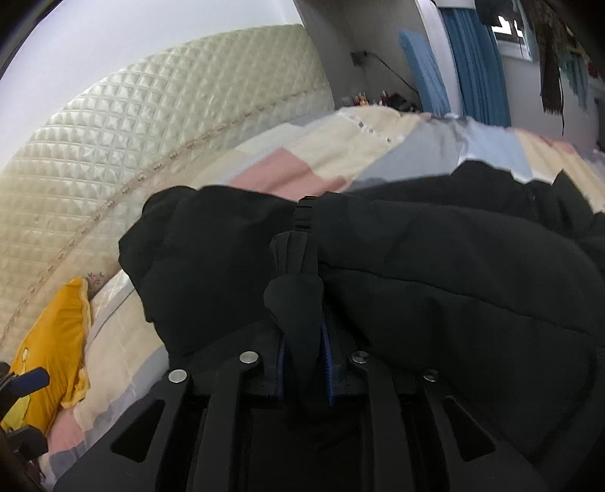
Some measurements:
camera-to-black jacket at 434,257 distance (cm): 8.9
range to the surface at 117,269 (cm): 49.3
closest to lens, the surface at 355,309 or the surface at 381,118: surface at 355,309
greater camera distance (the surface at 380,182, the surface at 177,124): surface at 177,124
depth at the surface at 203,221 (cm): 19.2
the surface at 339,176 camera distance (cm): 38.1
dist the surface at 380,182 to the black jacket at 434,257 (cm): 25.8
